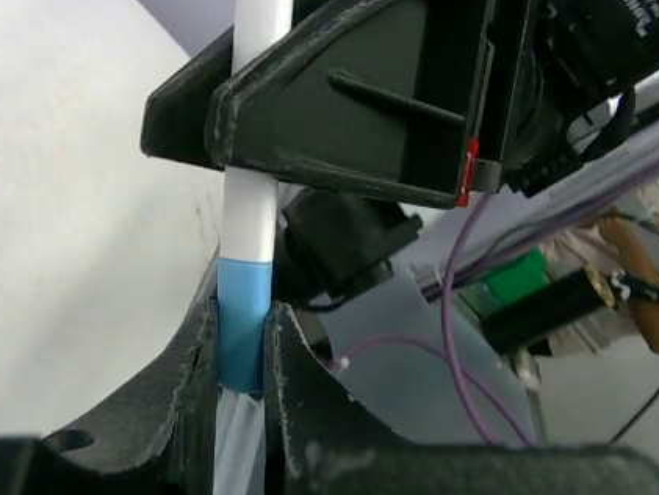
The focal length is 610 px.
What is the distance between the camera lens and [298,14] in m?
0.153

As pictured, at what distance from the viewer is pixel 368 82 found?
0.483 feet

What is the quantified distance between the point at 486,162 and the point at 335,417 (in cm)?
11.1

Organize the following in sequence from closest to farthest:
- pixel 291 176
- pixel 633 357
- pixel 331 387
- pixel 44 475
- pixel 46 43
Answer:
pixel 44 475 → pixel 331 387 → pixel 291 176 → pixel 46 43 → pixel 633 357

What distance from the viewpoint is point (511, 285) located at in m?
1.008

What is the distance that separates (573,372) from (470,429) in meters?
1.662

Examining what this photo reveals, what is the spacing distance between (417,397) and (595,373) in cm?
176.5

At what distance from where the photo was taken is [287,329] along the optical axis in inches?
4.81

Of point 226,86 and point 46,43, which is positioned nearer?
point 226,86

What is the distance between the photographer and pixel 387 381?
627 millimetres

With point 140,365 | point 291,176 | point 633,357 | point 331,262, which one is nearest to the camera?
point 291,176

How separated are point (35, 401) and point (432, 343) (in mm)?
521

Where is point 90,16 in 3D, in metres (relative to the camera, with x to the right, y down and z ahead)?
(-0.221, -0.213, 0.537)

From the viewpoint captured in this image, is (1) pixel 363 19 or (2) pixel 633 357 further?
(2) pixel 633 357

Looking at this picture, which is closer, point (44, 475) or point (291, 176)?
point (44, 475)

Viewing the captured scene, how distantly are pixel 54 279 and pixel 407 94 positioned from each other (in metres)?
0.287

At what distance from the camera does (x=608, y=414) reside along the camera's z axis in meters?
2.201

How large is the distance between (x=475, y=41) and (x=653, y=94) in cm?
36.4

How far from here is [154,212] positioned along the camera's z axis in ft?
1.560

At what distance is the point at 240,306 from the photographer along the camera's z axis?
13.3 centimetres

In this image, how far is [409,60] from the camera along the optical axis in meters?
0.160

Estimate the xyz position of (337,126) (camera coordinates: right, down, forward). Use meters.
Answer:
(0.002, -0.028, 0.140)

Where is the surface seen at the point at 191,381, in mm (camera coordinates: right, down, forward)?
(-21, 21, 95)
